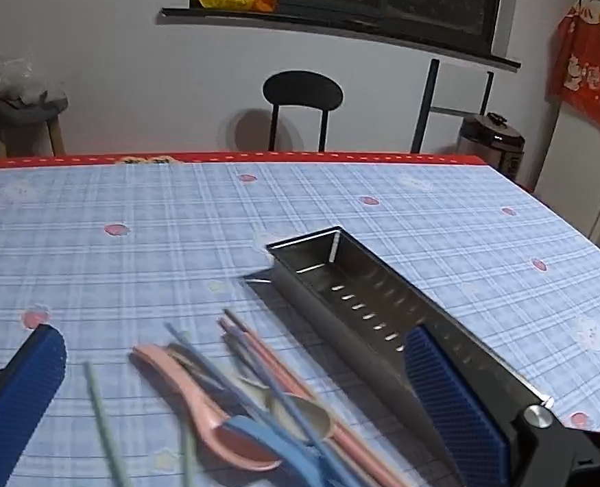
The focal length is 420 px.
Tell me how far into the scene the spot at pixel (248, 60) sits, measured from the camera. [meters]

1.285 meters, roughly.

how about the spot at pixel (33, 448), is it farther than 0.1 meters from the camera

yep

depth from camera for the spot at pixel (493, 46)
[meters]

Close to 1.698 meters.

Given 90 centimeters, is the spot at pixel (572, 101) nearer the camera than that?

nope

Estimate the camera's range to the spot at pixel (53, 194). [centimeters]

Estimated at 48.5 centimeters.

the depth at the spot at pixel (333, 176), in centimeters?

Depth: 66.8 centimeters.

